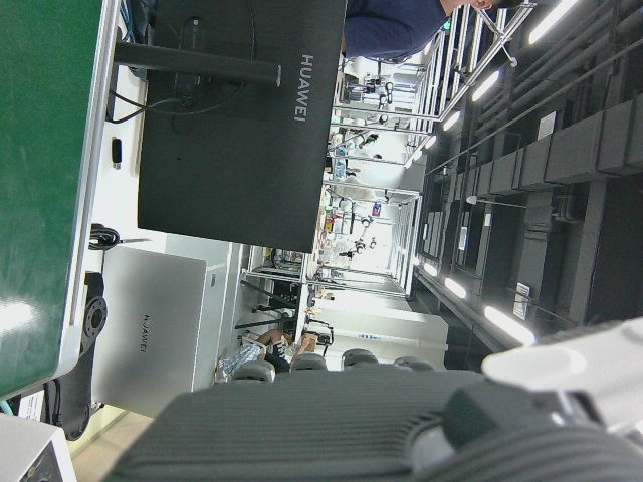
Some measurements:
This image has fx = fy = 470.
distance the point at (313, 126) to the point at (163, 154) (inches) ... 10.2
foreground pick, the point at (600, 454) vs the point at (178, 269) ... point at (600, 454)
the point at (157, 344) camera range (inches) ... 34.9
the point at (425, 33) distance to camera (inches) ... 45.7
